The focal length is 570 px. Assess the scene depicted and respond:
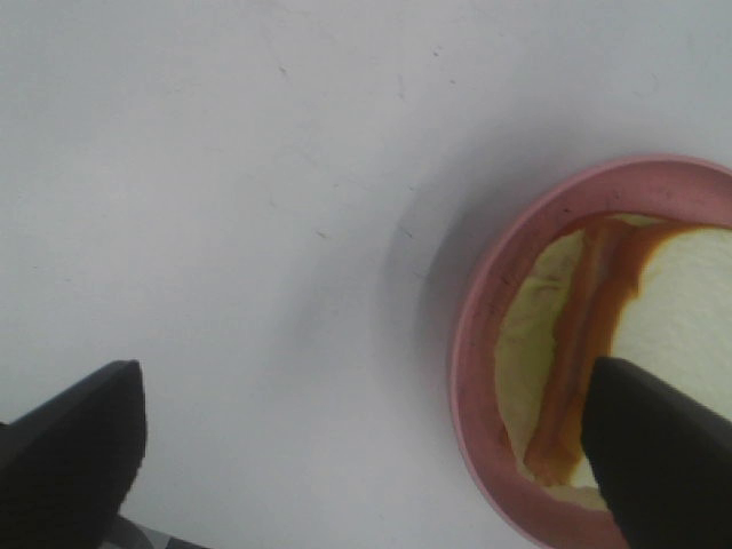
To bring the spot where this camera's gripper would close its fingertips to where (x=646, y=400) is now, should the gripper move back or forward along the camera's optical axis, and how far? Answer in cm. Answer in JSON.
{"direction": "back", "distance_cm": 2.2}

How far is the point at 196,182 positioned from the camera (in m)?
0.271

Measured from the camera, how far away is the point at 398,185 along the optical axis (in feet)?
0.944

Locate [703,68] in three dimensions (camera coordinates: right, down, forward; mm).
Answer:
(184, -101, 314)

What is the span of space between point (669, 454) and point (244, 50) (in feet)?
0.802

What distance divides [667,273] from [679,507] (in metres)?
0.190

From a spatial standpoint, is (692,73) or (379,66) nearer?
(379,66)

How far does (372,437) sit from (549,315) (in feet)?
0.354

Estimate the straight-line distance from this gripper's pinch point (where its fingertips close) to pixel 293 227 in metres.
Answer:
0.170

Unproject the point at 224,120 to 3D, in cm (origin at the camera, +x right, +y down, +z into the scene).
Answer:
(-6.7, -6.3, 27.2)

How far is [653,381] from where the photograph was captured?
10.6cm

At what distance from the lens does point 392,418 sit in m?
0.293

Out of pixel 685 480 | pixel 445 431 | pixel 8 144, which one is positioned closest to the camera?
pixel 685 480

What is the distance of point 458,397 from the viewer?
11.44 inches

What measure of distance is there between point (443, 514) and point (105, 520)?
23.3cm

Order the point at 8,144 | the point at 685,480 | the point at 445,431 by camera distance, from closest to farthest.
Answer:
the point at 685,480 → the point at 8,144 → the point at 445,431

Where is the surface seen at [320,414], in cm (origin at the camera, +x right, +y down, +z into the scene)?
(-2.3, 8.1, 28.7)

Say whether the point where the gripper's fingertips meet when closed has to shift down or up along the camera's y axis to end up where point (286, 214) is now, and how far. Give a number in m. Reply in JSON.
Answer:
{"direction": "up", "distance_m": 0.050}

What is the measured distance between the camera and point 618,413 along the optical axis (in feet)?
0.354

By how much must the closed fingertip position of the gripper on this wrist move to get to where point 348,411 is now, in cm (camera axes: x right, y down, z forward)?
(-0.9, 4.9, 16.9)

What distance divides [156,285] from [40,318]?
53mm

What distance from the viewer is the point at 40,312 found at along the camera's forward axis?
10.43 inches

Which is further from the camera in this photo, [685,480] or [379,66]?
[379,66]

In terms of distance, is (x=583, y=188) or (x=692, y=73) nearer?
(x=583, y=188)

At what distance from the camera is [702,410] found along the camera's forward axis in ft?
0.315

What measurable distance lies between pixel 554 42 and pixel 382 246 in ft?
0.454

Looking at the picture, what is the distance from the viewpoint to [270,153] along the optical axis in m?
0.276
